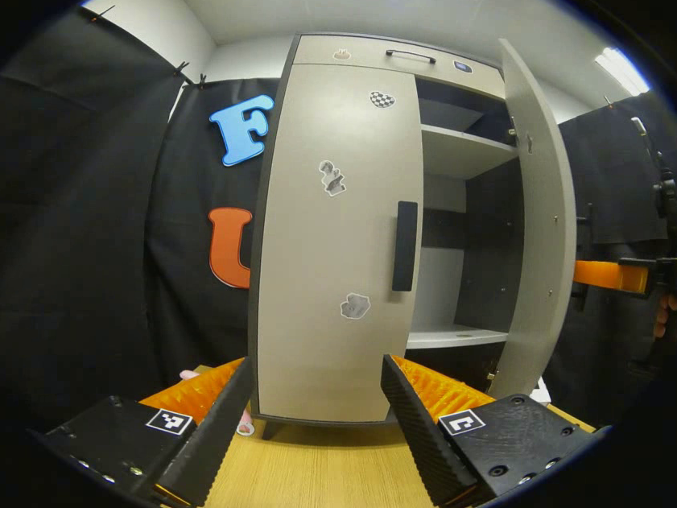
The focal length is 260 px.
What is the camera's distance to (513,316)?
41.9 cm

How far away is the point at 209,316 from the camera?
0.719 metres

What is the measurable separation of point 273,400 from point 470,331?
0.457 m

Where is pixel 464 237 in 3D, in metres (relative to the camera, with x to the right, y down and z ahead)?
(0.370, -0.052, 0.693)

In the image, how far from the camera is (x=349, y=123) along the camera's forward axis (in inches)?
14.33

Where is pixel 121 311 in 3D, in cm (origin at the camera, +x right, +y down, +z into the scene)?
(-61.3, 19.3, 52.0)

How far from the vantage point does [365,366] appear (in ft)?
1.251

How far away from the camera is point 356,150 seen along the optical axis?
367mm

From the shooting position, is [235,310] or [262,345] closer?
[262,345]

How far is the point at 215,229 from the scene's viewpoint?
2.373 feet

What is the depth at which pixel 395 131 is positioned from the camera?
370mm

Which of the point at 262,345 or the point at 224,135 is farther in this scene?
the point at 224,135

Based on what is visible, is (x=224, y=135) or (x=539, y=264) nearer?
(x=539, y=264)

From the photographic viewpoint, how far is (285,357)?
1.226ft

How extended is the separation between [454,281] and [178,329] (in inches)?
34.74

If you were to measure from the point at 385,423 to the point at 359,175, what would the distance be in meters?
0.515

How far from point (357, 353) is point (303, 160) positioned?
34.8 cm
